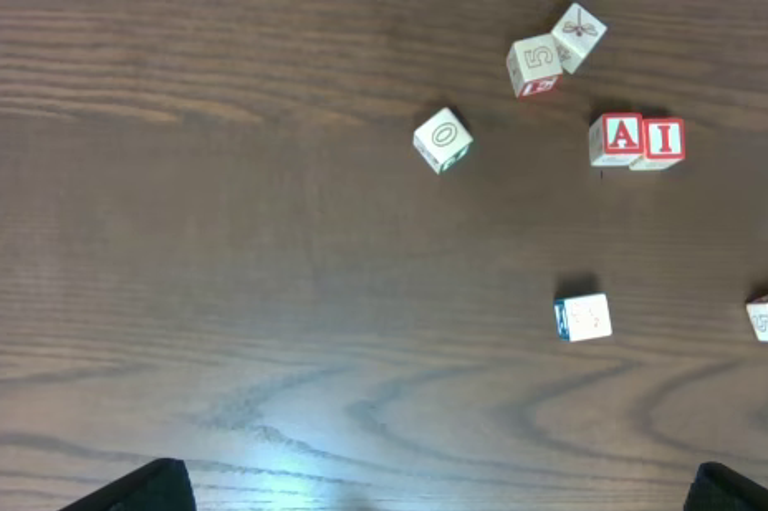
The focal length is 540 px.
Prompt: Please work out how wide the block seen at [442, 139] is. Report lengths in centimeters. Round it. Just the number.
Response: 3

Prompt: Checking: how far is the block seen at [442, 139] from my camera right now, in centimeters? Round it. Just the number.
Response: 38

